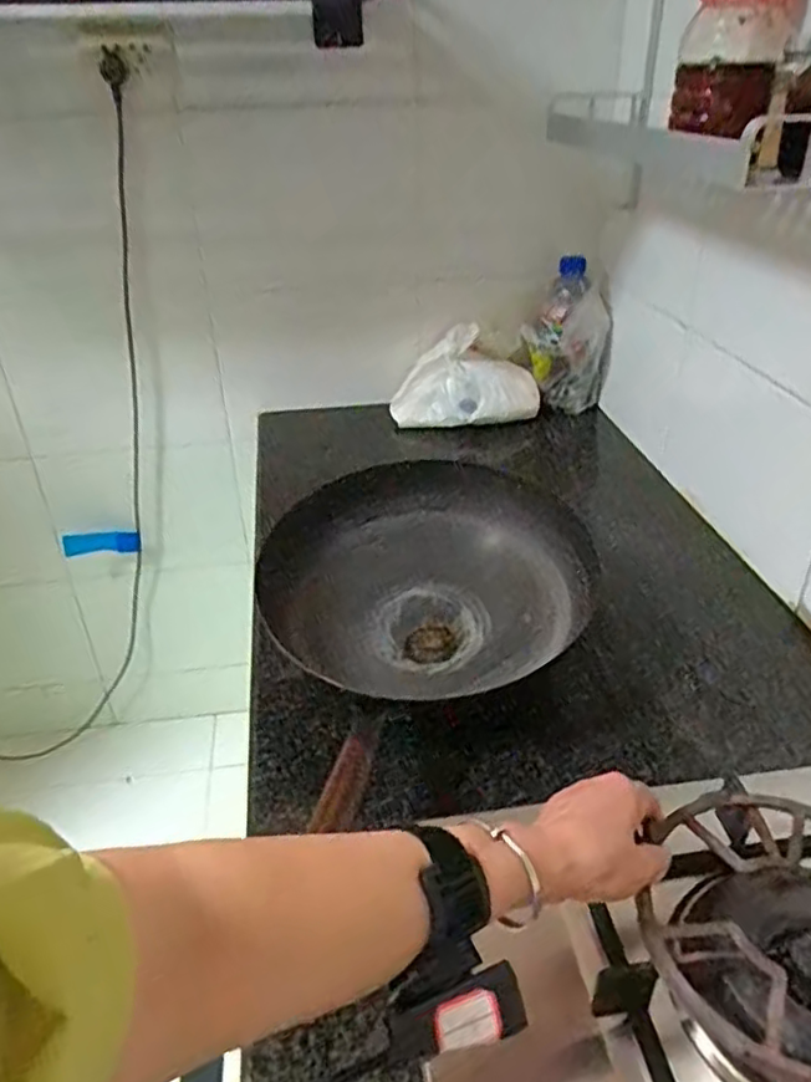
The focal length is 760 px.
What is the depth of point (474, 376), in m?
1.114
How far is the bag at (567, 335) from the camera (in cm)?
116.2
